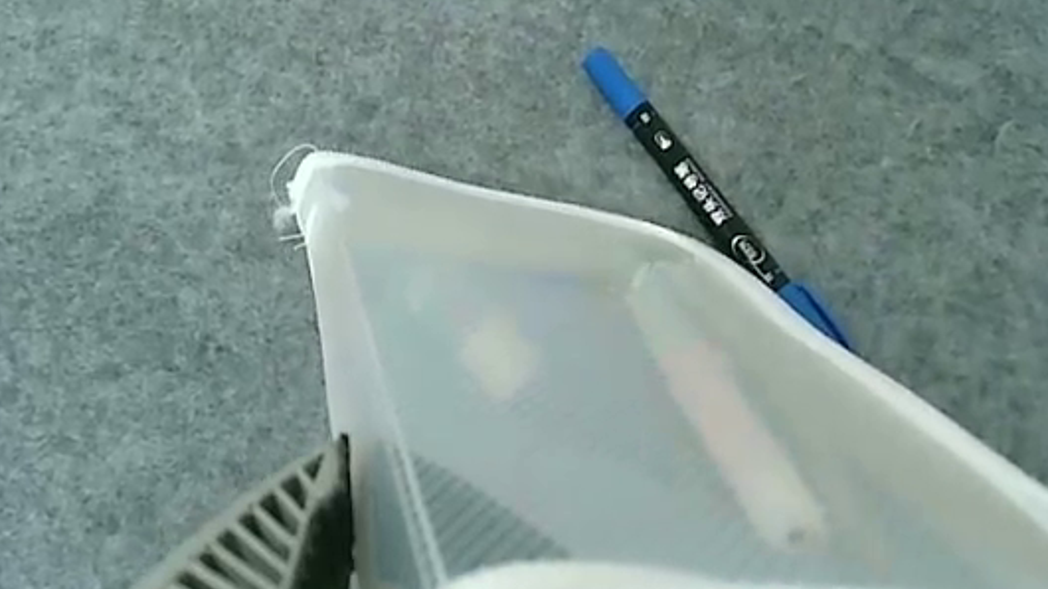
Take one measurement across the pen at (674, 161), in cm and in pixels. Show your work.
Actual size ≈ 11.8 cm
Edges: (586, 56), (808, 321)
Size in the image = √((808 − 586)² + (321 − 56)²) = 346 px
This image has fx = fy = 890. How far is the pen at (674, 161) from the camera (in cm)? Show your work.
Depth = focal length × actual size ÷ size in the image = 890 × 11.8 ÷ 346 = 30.4 cm
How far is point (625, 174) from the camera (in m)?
0.308
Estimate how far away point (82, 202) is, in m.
0.305
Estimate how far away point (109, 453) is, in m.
0.287
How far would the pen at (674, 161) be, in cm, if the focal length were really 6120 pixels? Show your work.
Depth = focal length × actual size ÷ size in the image = 6120 × 11.8 ÷ 346 = 208.7 cm
